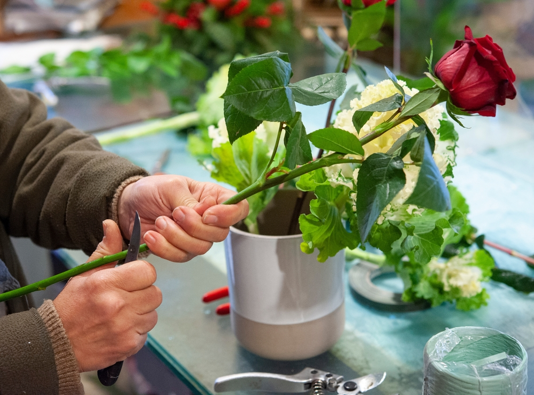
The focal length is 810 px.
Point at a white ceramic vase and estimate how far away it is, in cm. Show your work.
Location: (283, 295)
Edge pixels: (230, 228), (325, 350)
Apparent span = sqrt((325 - 230)^2 + (350 - 228)^2) = 155 px
True span: about 17.0 cm
Depth = focal length * true span / apparent span = 810 * 17.0 / 155 = 88.8 cm
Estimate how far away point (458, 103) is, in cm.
72.4
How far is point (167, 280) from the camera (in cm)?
111.0
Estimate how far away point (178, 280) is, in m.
1.110
